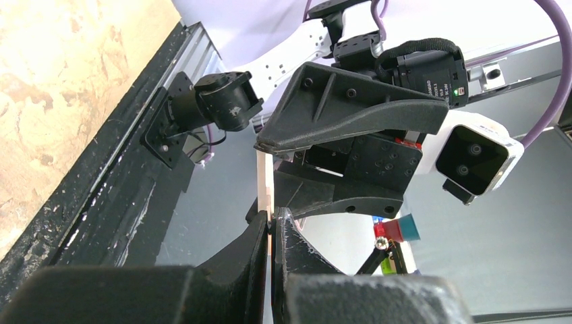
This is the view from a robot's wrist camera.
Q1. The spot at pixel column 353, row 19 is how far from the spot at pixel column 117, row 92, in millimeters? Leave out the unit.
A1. 358

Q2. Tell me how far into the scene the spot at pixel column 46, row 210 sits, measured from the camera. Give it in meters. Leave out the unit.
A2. 0.280

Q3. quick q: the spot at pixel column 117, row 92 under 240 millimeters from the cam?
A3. No.

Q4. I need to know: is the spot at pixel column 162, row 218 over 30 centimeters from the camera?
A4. Yes.

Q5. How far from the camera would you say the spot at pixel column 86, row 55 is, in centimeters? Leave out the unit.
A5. 36.5

